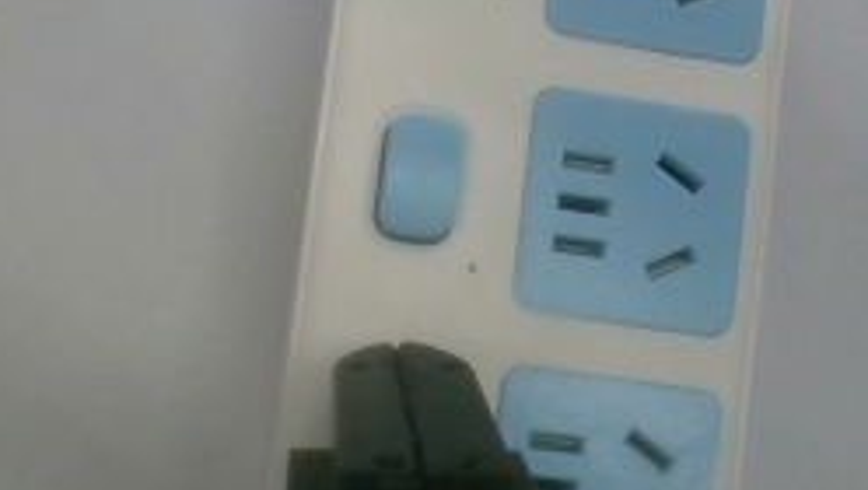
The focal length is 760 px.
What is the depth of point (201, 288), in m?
0.138
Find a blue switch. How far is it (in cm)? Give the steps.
Location: (418, 190)
Edge pixels: (412, 243), (428, 118)
Apparent size = √((428 - 412)² + (243 - 118)²) = 126 px
True size ≈ 1.8 cm
Depth = focal length · true size / apparent size = 760 · 1.8 / 126 = 10.9 cm
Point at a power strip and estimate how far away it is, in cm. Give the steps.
Location: (544, 166)
Edge pixels: (306, 227), (758, 282)
Apparent size = √((758 - 306)² + (282 - 227)²) = 455 px
True size ≈ 6.9 cm
Depth = focal length · true size / apparent size = 760 · 6.9 / 455 = 11.5 cm
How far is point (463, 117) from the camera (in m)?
0.113
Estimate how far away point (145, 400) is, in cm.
13.7
